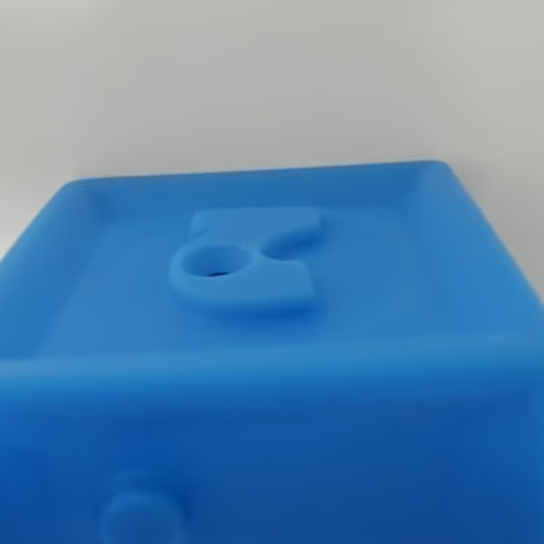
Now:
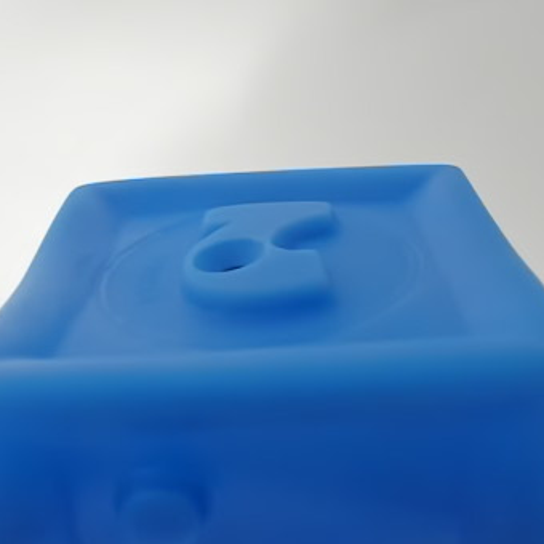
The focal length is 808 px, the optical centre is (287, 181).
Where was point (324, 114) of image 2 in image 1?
out of view
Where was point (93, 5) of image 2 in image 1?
out of view
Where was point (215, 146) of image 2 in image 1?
out of view
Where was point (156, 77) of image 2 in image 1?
out of view
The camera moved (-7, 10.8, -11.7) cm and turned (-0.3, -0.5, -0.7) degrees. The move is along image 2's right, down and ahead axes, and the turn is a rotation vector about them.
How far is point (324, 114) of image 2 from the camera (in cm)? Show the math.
Match in image 1: out of view, so can't triangulate
Estimated depth ≈ 25.6 cm
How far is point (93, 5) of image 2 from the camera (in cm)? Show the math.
Match in image 1: out of view, so can't triangulate
Estimated depth ≈ 24.7 cm
